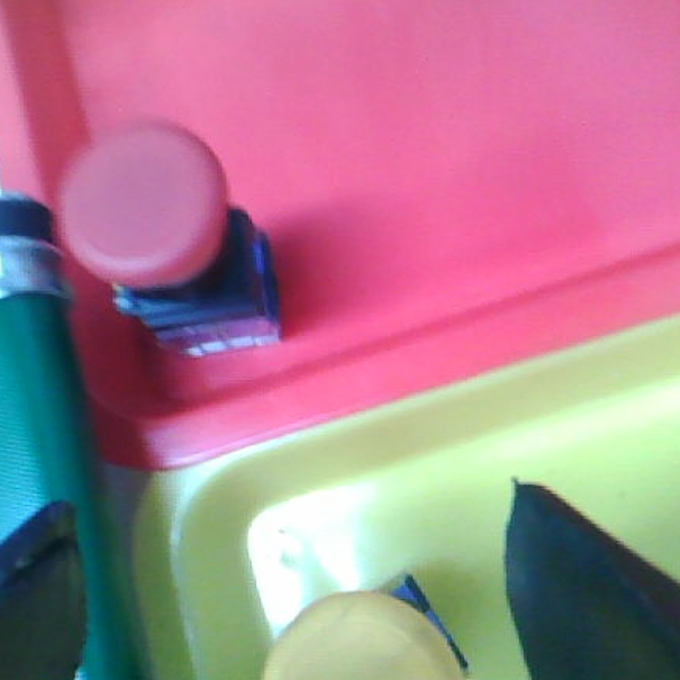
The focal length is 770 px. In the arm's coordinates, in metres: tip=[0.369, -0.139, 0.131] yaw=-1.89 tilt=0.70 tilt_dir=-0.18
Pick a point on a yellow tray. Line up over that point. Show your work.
Yellow tray: at (657, 424)
Spot straight below the gripper: (348, 579)
Offset right in the picture ≈ 0.089 m
Offset up in the picture ≈ 0.041 m
Picture right, in the arm's axes = (cos(yaw), sin(yaw)) = (cos(-1.89), sin(-1.89)) = (-0.314, -0.949)
Picture up, in the arm's axes = (-sin(yaw), cos(yaw)) = (0.949, -0.314)
Move = offset right · picture right + offset up · picture up = 0.089 · (-0.314, -0.949) + 0.041 · (0.949, -0.314) = (0.011, -0.097) m
Goal = tip + move = (0.369, -0.139) + (0.011, -0.097) = (0.380, -0.236) m
Length of the move = √(0.011² + (-0.097)²) = 0.098 m
Already lined up (within 0.02 m)? 0.098 ≥ 0.02, so no
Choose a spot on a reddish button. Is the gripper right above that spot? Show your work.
Reddish button: at (146, 193)
Spot straight below the gripper: (348, 579)
Offset right in the picture ≈ -0.037 m
Offset up in the picture ≈ 0.079 m
Picture right, in the arm's axes = (cos(yaw), sin(yaw)) = (cos(-1.89), sin(-1.89)) = (-0.314, -0.949)
Picture up, in the arm's axes = (-sin(yaw), cos(yaw)) = (0.949, -0.314)
Move = offset right · picture right + offset up · picture up = -0.037 · (-0.314, -0.949) + 0.079 · (0.949, -0.314) = (0.087, 0.010) m
Goal = tip + move = (0.369, -0.139) + (0.087, 0.010) = (0.456, -0.129) m
Length of the move = √(0.087² + 0.010²) = 0.088 m
Lined up (within 0.02 m)? 0.088 ≥ 0.02, so no
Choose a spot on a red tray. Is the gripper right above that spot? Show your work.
Red tray: at (490, 177)
Spot straight below the gripper: (348, 579)
Offset right in the picture ≈ 0.050 m
Offset up in the picture ≈ 0.121 m
Picture right, in the arm's axes = (cos(yaw), sin(yaw)) = (cos(-1.89), sin(-1.89)) = (-0.314, -0.949)
Picture up, in the arm's axes = (-sin(yaw), cos(yaw)) = (0.949, -0.314)
Move = offset right · picture right + offset up · picture up = 0.050 · (-0.314, -0.949) + 0.121 · (0.949, -0.314) = (0.099, -0.085) m
Goal = tip + move = (0.369, -0.139) + (0.099, -0.085) = (0.468, -0.224) m
Length of the move = √(0.099² + (-0.085)²) = 0.130 m
Lined up (within 0.02 m)? 0.130 ≥ 0.02, so no
